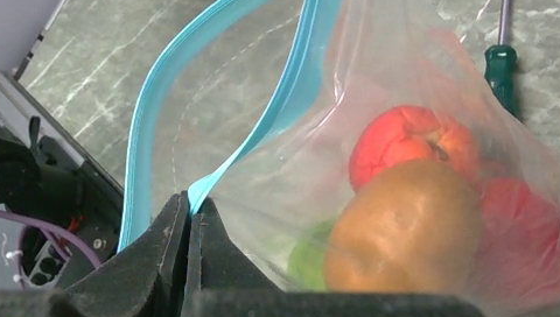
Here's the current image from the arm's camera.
Q: How far does the camera sit from the spot at pixel x=483, y=64 (inches)? Round it.
A: 15
Q: How far away from the viewer does the spot at pixel x=85, y=249 sit (inches)? Round it.
A: 20
Q: what is distance of the spot at pixel x=98, y=218 to the camera
[inches] Round it.
A: 20
